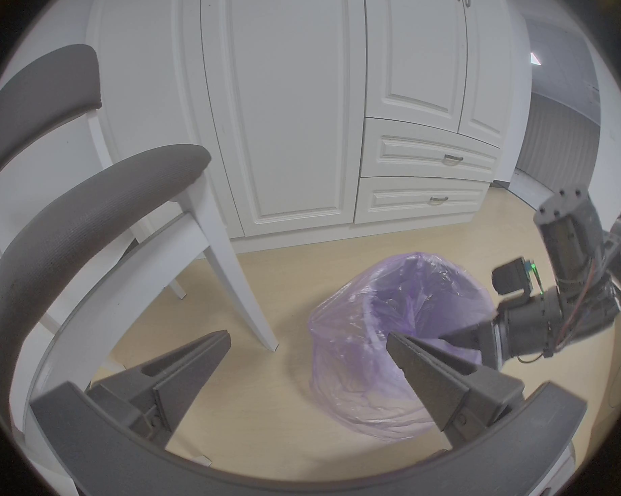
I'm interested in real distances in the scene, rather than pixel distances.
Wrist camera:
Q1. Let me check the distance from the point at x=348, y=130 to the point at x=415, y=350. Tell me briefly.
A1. About 0.525 m, straight-line.

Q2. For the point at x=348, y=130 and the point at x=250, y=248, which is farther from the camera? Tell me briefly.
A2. The farther one is the point at x=250, y=248.

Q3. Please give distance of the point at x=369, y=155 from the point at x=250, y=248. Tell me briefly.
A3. Just about 0.527 m.

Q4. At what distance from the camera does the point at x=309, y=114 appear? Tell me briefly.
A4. It's about 0.385 m away.

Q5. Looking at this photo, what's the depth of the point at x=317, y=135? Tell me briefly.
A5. About 0.426 m.

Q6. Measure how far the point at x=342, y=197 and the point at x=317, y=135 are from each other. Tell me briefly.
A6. Around 0.217 m, point to point.

